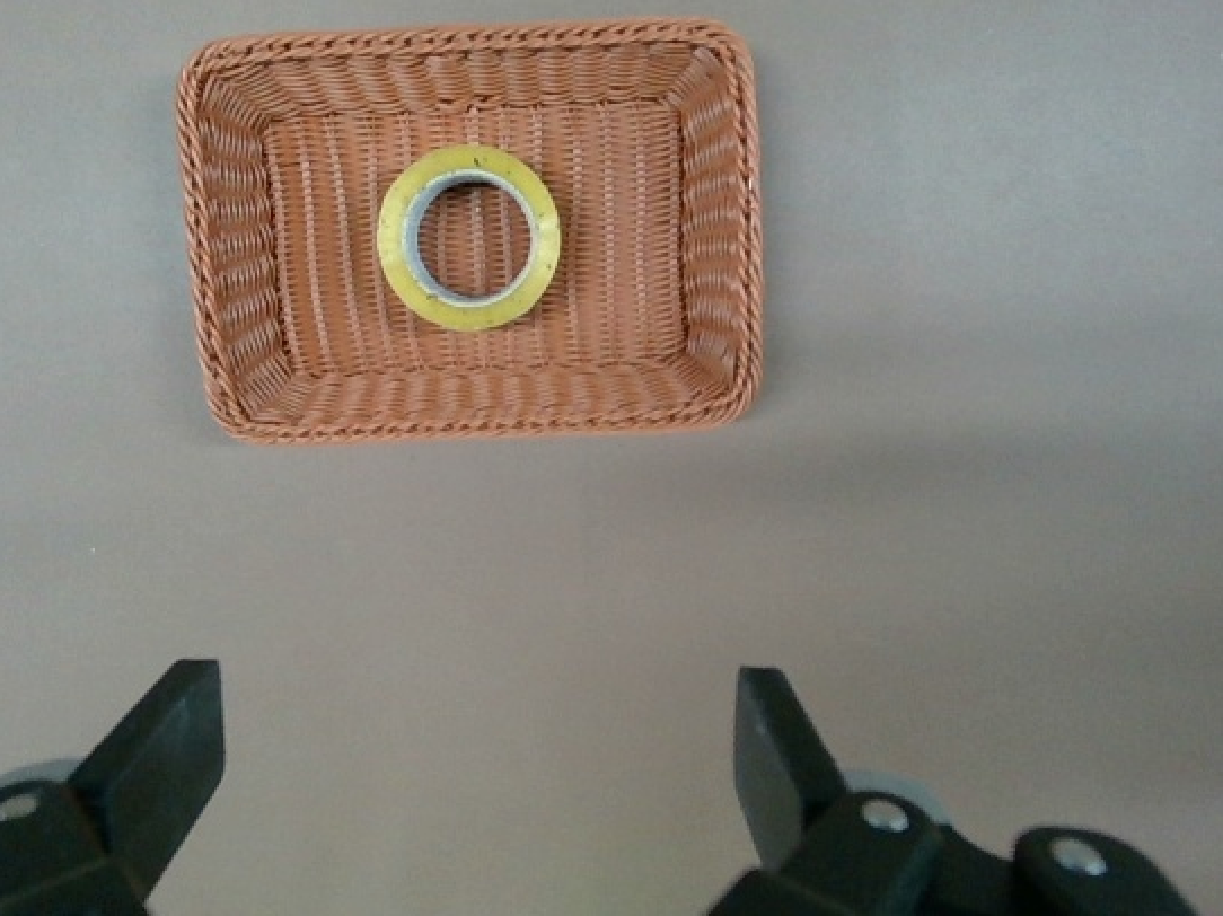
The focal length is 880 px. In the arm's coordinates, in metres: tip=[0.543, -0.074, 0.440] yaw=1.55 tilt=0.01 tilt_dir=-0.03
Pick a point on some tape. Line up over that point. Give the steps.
Tape: at (454, 165)
Where the gripper would land: (519, 424)
Offset right in the picture ≈ -0.036 m
Offset up in the picture ≈ 0.159 m
Picture right, in the arm's axes = (cos(yaw), sin(yaw)) = (cos(1.55), sin(1.55)) = (0.021, 1.000)
Picture up, in the arm's axes = (-sin(yaw), cos(yaw)) = (-1.000, 0.021)
Move = offset right · picture right + offset up · picture up = -0.036 · (0.021, 1.000) + 0.159 · (-1.000, 0.021) = (-0.160, -0.033) m
Target = tip + move = (0.543, -0.074) + (-0.160, -0.033) = (0.383, -0.107) m
Length of the move = √((-0.160)² + (-0.033)²) = 0.163 m
Already lined up (within 0.02 m)? 0.163 ≥ 0.02, so no
